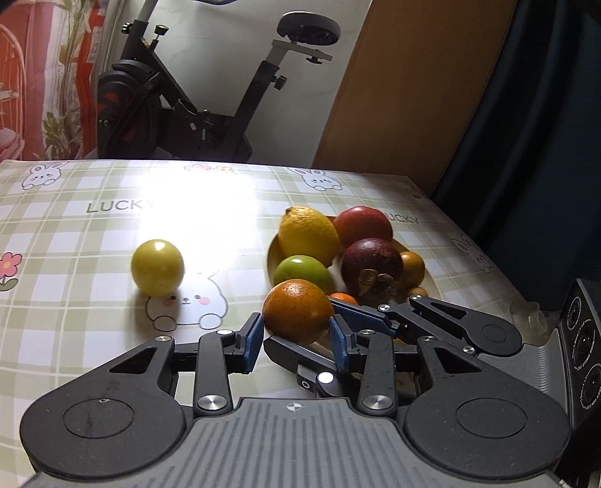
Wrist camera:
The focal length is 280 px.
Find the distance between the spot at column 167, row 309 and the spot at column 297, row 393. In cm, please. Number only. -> 12.2
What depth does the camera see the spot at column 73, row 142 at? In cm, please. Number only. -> 68.7
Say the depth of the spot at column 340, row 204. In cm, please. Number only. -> 41.8
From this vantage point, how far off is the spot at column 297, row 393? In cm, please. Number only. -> 18.7
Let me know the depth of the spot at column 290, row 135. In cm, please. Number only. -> 126.7
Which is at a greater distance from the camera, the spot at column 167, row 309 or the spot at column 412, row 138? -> spot at column 412, row 138
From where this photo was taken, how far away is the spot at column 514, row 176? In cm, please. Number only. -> 43.8
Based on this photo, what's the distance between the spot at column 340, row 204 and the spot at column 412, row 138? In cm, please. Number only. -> 31.9
